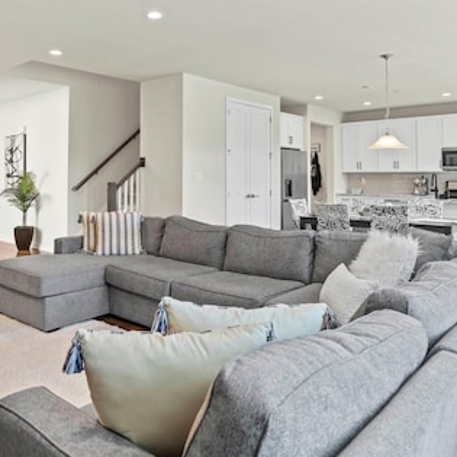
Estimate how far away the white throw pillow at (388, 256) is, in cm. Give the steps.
Opposite edges: (349, 265), (415, 265)
Real span: about 34.8 cm
Span in pixels = 415 - 349 = 66 px
Focal length: about 460 px
Depth = focal length * real span / span in pixels = 460 * 34.8 / 66 = 242.5 cm
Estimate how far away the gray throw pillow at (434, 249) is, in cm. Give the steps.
Opposite edges: (415, 228), (415, 271)
Real span: about 26.2 cm
Span in pixels = 271 - 228 = 43 px
Depth = focal length * real span / span in pixels = 460 * 26.2 / 43 = 280.3 cm
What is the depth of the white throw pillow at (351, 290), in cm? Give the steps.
Opposite edges: (371, 281), (336, 323)
Real span: about 25.3 cm
Span in pixels = sqrt((371 - 336)^2 + (323 - 281)^2) = 55 px
Depth = focal length * real span / span in pixels = 460 * 25.3 / 55 = 211.6 cm
